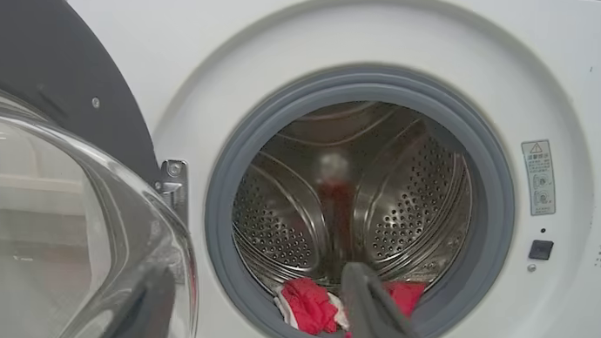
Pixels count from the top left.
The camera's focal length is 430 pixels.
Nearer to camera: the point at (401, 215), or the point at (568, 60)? point at (568, 60)
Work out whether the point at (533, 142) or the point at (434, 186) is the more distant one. point at (434, 186)
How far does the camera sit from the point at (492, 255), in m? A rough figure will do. 0.48
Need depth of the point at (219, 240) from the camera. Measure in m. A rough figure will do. 0.48
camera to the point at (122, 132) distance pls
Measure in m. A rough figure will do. 0.35
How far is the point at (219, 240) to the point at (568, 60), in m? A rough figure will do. 0.39
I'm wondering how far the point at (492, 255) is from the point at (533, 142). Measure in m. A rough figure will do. 0.13
